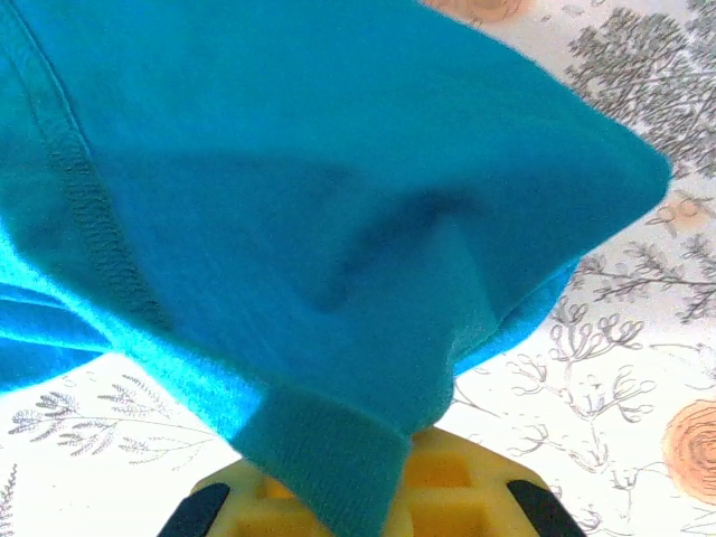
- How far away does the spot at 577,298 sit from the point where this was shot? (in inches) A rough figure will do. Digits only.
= 7
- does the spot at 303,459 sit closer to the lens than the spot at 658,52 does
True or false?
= true
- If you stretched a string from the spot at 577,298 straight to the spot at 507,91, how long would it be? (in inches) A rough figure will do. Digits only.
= 3
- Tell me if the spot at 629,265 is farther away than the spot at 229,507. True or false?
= true
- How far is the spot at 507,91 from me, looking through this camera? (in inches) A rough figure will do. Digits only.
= 7
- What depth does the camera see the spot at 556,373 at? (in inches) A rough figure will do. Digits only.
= 7
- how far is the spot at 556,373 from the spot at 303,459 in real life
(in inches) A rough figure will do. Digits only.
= 5
